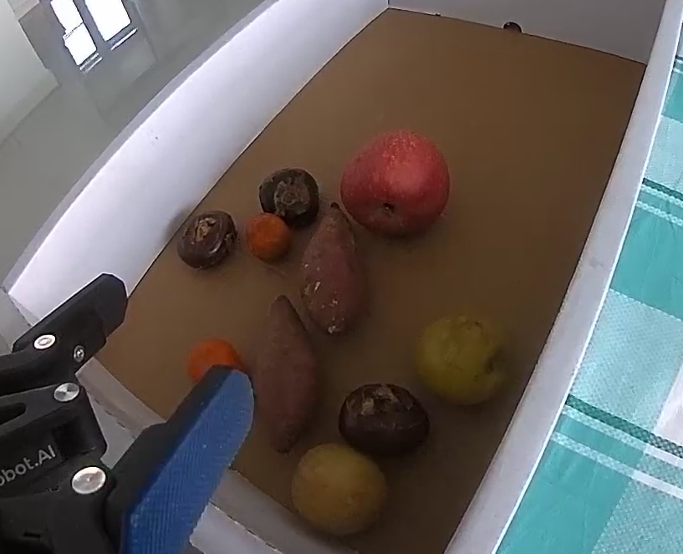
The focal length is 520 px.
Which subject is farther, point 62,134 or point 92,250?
point 62,134

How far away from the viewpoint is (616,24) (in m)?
0.357

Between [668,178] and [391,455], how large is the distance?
0.894 feet

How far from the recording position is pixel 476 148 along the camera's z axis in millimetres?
363

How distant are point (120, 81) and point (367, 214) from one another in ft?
5.533

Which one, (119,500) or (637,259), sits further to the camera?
(637,259)

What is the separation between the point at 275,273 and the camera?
13.75 inches

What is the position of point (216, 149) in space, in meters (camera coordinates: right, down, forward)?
(-0.103, -0.097, 0.396)

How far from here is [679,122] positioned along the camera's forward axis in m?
0.335

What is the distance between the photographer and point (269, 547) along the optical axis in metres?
0.175

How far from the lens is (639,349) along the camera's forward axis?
26.4 cm

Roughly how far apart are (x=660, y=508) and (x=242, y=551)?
210 mm

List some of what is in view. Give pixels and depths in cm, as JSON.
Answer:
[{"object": "white-walled cardboard box", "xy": [618, 181], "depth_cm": 21.1}, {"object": "red apple", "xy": [394, 184], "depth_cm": 29.5}]

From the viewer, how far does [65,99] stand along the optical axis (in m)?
1.700

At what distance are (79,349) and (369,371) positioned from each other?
18.4cm

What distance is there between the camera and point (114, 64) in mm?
1724

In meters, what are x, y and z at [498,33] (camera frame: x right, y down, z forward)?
(0.141, -0.229, 0.430)

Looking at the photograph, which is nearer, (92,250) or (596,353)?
(596,353)
